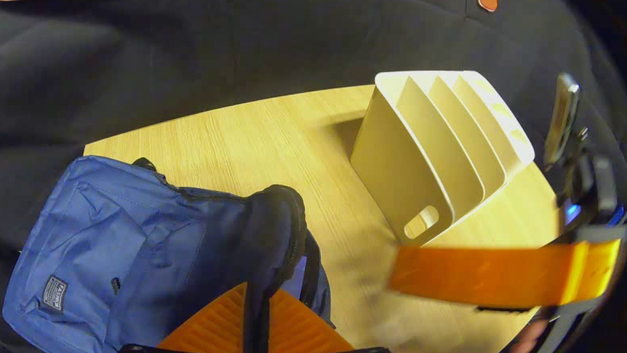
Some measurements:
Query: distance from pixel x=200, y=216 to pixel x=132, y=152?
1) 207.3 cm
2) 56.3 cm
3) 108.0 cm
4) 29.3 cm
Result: 4
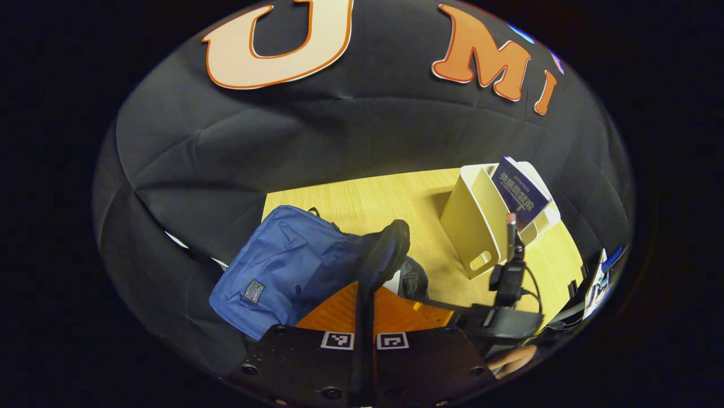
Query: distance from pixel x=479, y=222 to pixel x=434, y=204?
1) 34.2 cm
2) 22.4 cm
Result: 2
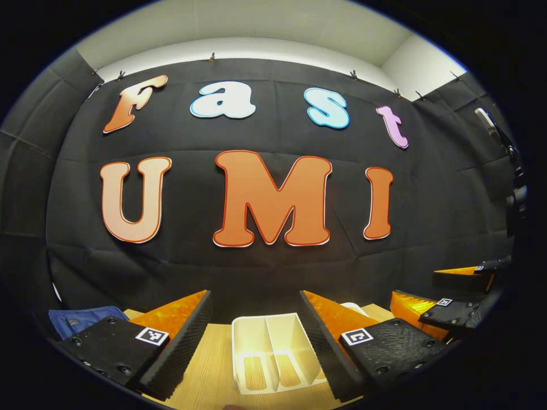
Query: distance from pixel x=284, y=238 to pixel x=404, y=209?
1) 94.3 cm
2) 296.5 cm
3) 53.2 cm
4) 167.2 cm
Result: 3
